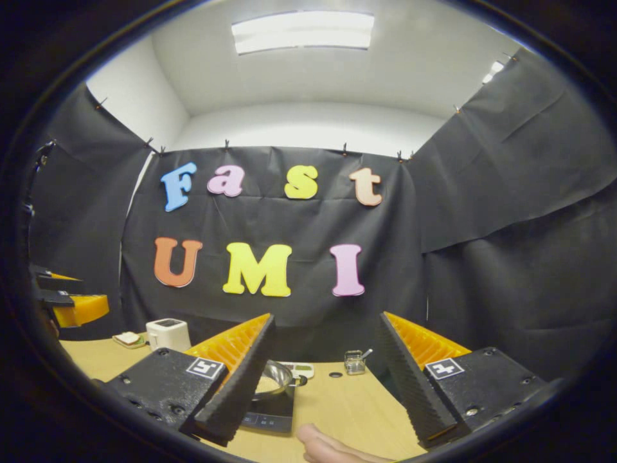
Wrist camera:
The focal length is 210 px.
I want to know how far the surface at (404,285) is from the camera. Answer in mm. A rough figure will do. -> 992 mm.
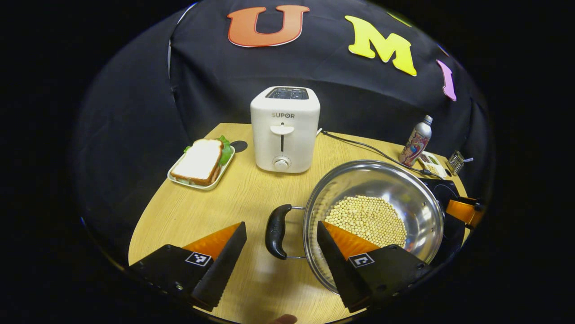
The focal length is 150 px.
I want to know how far the surface at (291,202) is from the camera. Answer in mm. A rough figure will do. -> 241 mm.
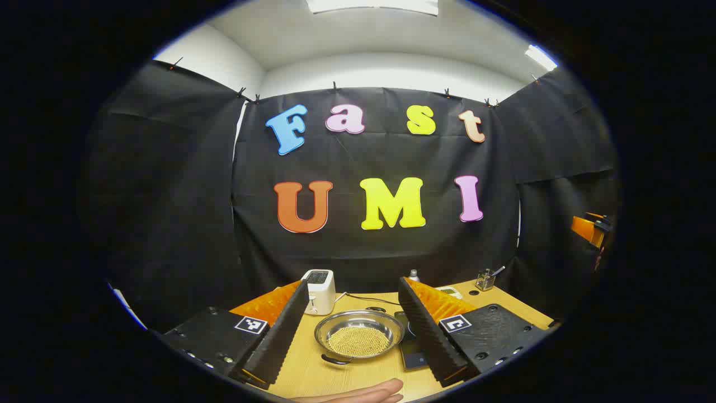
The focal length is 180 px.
I want to know how far the surface at (375,239) is from the camera. Answer in mm. A rough figure will do. -> 880 mm.
